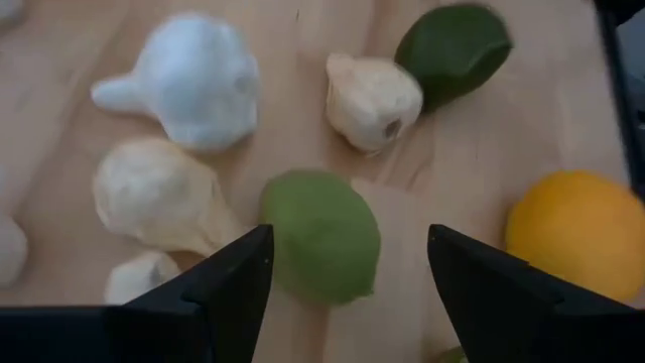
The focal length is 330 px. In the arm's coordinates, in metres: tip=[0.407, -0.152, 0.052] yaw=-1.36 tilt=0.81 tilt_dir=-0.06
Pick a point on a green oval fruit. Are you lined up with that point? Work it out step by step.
Green oval fruit: at (320, 235)
Spot straight below the gripper: (340, 251)
Offset right in the picture: about -0.008 m
Offset up in the picture: about 0.006 m
Picture right, in the arm's axes = (cos(yaw), sin(yaw)) = (cos(-1.36), sin(-1.36)) = (0.209, -0.978)
Picture up, in the arm's axes = (-sin(yaw), cos(yaw)) = (0.978, 0.209)
Move = offset right * picture right + offset up * picture up = -0.008 * (0.209, -0.978) + 0.006 * (0.978, 0.209) = (0.004, 0.009) m
Goal = tip + move = (0.407, -0.152) + (0.004, 0.009) = (0.411, -0.143) m
Distance to move = sqrt(0.004^2 + 0.009^2) = 0.010 m
Lined up (within 0.02 m)? 0.010 < 0.02, so yes
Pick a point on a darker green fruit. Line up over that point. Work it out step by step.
Darker green fruit: at (454, 48)
Spot straight below the gripper: (340, 251)
Offset right in the picture: about 0.058 m
Offset up in the picture: about 0.103 m
Picture right, in the arm's axes = (cos(yaw), sin(yaw)) = (cos(-1.36), sin(-1.36)) = (0.209, -0.978)
Picture up, in the arm's axes = (-sin(yaw), cos(yaw)) = (0.978, 0.209)
Move = offset right * picture right + offset up * picture up = 0.058 * (0.209, -0.978) + 0.103 * (0.978, 0.209) = (0.113, -0.035) m
Goal = tip + move = (0.407, -0.152) + (0.113, -0.035) = (0.520, -0.187) m
Distance to move = sqrt(0.113^2 + (-0.035)^2) = 0.118 m
Lined up before moving (within 0.02 m)? 0.118 >= 0.02, so no
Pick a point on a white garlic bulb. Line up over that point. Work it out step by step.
White garlic bulb: at (197, 76)
Spot straight below the gripper: (340, 251)
Offset right in the picture: about -0.060 m
Offset up in the picture: about 0.061 m
Picture right, in the arm's axes = (cos(yaw), sin(yaw)) = (cos(-1.36), sin(-1.36)) = (0.209, -0.978)
Picture up, in the arm's axes = (-sin(yaw), cos(yaw)) = (0.978, 0.209)
Move = offset right * picture right + offset up * picture up = -0.060 * (0.209, -0.978) + 0.061 * (0.978, 0.209) = (0.047, 0.071) m
Goal = tip + move = (0.407, -0.152) + (0.047, 0.071) = (0.454, -0.081) m
Distance to move = sqrt(0.047^2 + 0.071^2) = 0.085 m
Lined up before moving (within 0.02 m)? 0.085 >= 0.02, so no
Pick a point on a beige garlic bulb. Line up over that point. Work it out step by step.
Beige garlic bulb: at (161, 197)
Spot straight below the gripper: (340, 251)
Offset right in the picture: about -0.071 m
Offset up in the picture: about 0.023 m
Picture right, in the arm's axes = (cos(yaw), sin(yaw)) = (cos(-1.36), sin(-1.36)) = (0.209, -0.978)
Picture up, in the arm's axes = (-sin(yaw), cos(yaw)) = (0.978, 0.209)
Move = offset right * picture right + offset up * picture up = -0.071 * (0.209, -0.978) + 0.023 * (0.978, 0.209) = (0.008, 0.074) m
Goal = tip + move = (0.407, -0.152) + (0.008, 0.074) = (0.415, -0.078) m
Distance to move = sqrt(0.008^2 + 0.074^2) = 0.074 m
Lined up before moving (within 0.02 m)? 0.074 >= 0.02, so no
